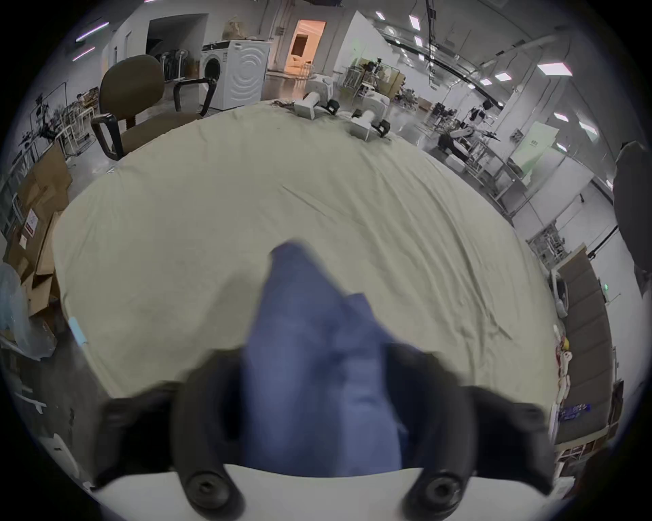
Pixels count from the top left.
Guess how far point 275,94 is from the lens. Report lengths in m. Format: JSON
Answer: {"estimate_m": 2.341}
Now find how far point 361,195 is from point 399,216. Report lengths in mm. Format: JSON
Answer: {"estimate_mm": 86}
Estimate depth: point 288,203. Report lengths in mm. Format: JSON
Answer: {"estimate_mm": 293}
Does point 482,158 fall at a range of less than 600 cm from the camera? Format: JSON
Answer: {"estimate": true}
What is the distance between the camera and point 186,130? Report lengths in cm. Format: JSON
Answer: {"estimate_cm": 36.0}
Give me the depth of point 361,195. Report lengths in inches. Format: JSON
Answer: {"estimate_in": 14.2}
